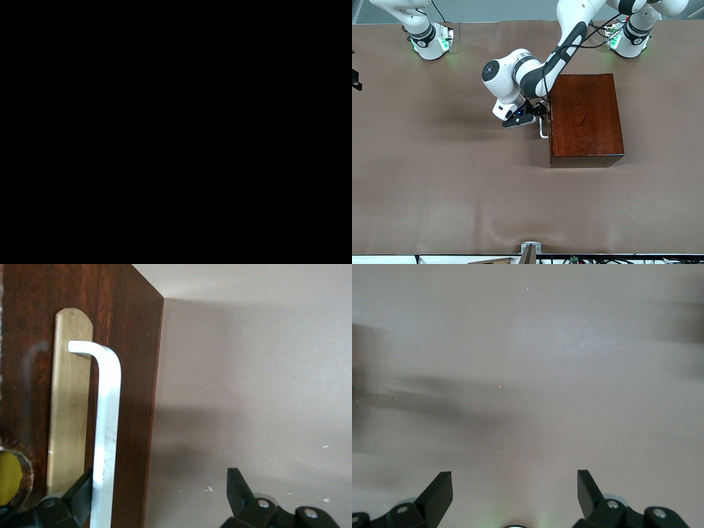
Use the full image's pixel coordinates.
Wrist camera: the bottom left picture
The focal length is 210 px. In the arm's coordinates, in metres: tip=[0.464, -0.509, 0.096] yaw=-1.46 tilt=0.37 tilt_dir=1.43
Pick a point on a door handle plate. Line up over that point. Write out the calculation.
Door handle plate: pixel (68, 402)
Going straight down, the gripper lands at: (200, 448)
Error right in the image: about -0.049 m
Error up in the image: about 0.061 m
Image right, in the arm's axes = (cos(yaw), sin(yaw)) = (cos(-1.46), sin(-1.46)) = (0.111, -0.994)
Image up, in the arm's axes = (-sin(yaw), cos(yaw)) = (0.994, 0.111)
Move = error right * image right + error up * image up = -0.049 * (0.111, -0.994) + 0.061 * (0.994, 0.111) = (0.055, 0.055) m
New position = tip + move = (0.464, -0.509) + (0.055, 0.055) = (0.519, -0.454) m
Length of the move = sqrt(0.055^2 + 0.055^2) = 0.078 m
Lined up before moving (within 0.02 m)? 0.078 >= 0.02, so no
